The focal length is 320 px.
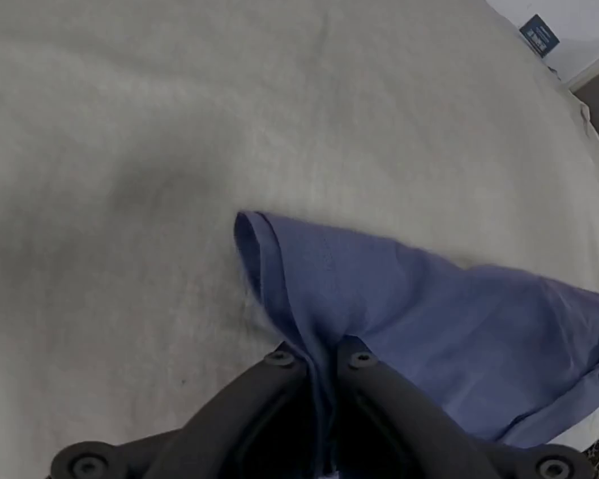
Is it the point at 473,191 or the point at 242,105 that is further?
the point at 473,191

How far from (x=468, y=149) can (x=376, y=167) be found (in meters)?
0.13

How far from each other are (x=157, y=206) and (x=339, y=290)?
0.08 m

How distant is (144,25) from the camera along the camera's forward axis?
0.15 meters

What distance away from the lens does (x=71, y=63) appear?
12.1 centimetres

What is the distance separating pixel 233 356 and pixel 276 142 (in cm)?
10.8

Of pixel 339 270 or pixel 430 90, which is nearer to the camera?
pixel 339 270

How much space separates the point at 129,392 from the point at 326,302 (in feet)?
0.28

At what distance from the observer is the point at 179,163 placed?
13.8 cm

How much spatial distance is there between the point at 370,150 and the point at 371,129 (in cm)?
1.7

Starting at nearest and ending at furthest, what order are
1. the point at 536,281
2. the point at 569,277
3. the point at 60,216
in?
1. the point at 60,216
2. the point at 536,281
3. the point at 569,277

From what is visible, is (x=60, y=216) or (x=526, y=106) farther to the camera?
(x=526, y=106)

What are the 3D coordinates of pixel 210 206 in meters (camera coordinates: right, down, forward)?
(-0.040, -0.014, 0.140)

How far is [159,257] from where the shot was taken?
0.12 meters

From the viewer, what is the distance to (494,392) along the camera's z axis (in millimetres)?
179

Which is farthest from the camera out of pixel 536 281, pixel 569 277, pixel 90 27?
pixel 569 277

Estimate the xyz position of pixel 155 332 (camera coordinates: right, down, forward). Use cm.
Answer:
(-5.6, 3.7, 11.5)

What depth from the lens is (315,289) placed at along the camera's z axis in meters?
0.12

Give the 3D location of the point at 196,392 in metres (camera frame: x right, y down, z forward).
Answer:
(-0.041, 0.061, 0.116)

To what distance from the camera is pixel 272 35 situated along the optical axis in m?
0.19

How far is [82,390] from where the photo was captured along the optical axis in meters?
0.10

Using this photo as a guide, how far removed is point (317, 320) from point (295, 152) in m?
0.09

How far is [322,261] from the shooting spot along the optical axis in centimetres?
12.7
